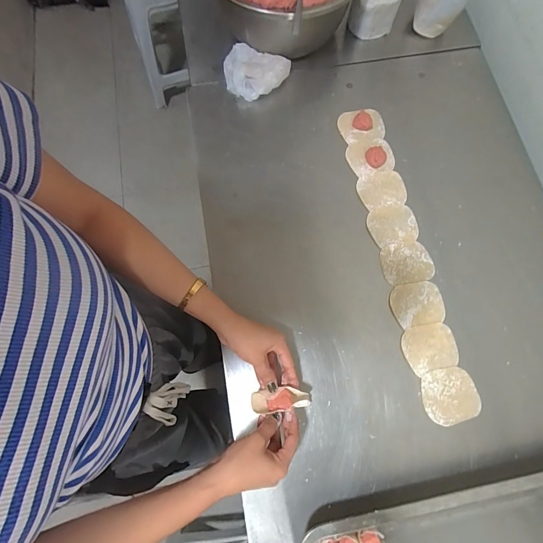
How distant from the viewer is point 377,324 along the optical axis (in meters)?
0.501

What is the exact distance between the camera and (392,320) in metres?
0.502

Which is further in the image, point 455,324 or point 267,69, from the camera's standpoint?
point 267,69

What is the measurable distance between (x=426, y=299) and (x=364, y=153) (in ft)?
0.916

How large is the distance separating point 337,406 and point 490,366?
0.248m

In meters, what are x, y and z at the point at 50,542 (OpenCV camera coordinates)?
(-0.205, 0.252, 0.292)

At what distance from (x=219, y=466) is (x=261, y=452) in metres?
0.050

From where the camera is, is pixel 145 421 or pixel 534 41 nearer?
pixel 145 421

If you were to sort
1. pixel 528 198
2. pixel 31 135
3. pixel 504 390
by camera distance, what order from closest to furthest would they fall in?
pixel 31 135, pixel 504 390, pixel 528 198

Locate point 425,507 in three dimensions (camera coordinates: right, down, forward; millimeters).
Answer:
(194, 297, 395)

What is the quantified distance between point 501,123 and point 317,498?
69.5cm

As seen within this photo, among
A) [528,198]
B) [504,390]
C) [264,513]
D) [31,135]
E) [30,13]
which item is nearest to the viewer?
[31,135]

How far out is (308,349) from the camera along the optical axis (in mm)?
488

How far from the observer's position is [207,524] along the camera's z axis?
1102 millimetres

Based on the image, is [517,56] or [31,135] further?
[517,56]

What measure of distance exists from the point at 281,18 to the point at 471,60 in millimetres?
397

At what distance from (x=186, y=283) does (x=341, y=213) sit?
0.292 metres

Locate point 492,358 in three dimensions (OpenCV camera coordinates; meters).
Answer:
(0.345, 0.135, 0.490)

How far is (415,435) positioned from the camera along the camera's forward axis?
0.460 meters

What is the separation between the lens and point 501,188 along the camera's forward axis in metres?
0.547

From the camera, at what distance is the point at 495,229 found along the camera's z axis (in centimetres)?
53.5

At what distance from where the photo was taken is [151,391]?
39.0cm

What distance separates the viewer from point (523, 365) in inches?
19.27
